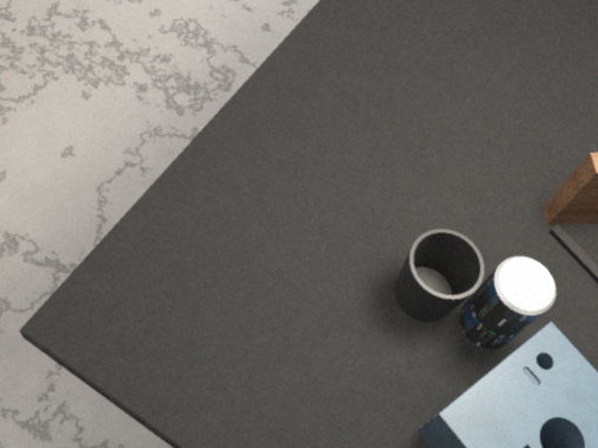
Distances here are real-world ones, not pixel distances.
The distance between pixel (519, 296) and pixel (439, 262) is 13.4 centimetres.
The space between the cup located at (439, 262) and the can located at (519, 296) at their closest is 0.5 centimetres.
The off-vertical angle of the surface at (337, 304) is 90°.
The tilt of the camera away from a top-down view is 28°.
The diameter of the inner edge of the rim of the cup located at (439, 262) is 7.5 centimetres.
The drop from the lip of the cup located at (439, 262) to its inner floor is 8.6 centimetres.
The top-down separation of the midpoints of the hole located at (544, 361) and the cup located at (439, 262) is 14.2 centimetres.
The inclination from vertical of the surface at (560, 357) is 90°.
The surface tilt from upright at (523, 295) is 90°.
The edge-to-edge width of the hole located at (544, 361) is 1.9 centimetres.
